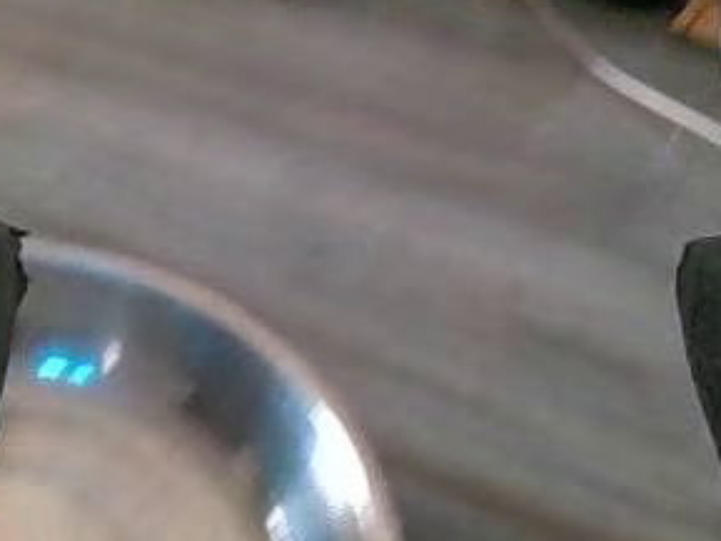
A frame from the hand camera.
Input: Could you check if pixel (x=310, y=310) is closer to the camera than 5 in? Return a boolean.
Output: false
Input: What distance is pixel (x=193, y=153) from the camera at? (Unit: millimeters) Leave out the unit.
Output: 341
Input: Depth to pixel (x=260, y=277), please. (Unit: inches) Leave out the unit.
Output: 11.7
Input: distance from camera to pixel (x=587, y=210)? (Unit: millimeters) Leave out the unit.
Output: 373
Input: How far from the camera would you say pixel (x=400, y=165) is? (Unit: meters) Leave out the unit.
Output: 0.368
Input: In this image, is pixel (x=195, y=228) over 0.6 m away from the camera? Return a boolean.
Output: false
